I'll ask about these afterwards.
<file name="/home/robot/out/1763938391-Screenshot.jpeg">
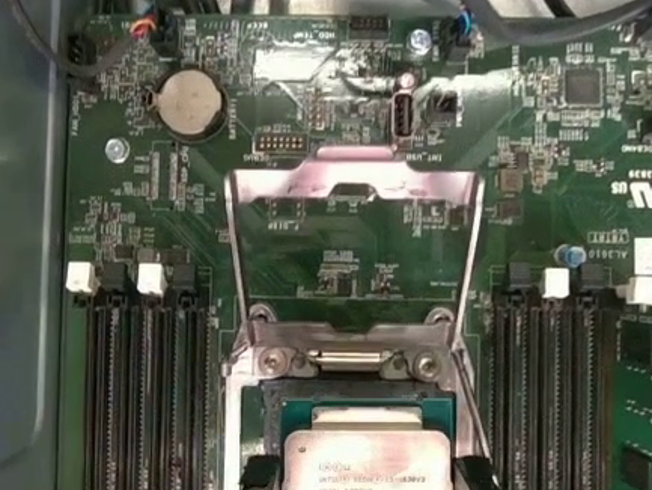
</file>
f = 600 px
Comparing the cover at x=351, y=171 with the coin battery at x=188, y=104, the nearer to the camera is the cover.
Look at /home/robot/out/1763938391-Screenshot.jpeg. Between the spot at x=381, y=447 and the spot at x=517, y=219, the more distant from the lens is the spot at x=517, y=219.
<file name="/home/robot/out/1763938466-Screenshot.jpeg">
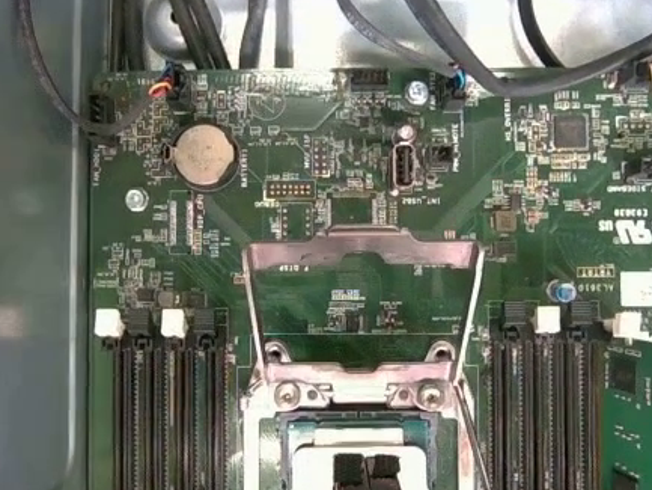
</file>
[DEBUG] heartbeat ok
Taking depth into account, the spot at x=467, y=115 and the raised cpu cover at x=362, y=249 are 58 mm apart.
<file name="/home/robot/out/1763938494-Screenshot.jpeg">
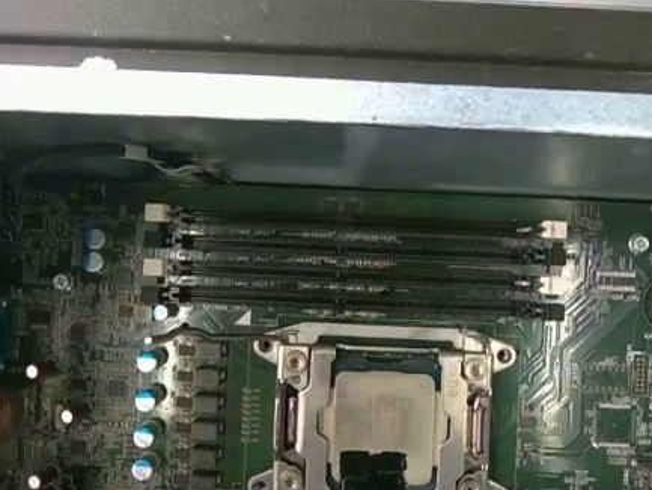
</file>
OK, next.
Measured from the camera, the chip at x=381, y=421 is 226 mm away.
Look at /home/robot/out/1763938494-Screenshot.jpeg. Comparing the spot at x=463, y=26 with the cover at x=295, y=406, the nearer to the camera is the spot at x=463, y=26.
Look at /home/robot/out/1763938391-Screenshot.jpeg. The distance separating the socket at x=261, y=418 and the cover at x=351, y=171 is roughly 85 mm.
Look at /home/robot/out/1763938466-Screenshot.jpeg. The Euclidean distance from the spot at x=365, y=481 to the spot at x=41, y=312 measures 105 mm.
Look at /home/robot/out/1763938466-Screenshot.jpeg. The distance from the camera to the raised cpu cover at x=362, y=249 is 192 mm.
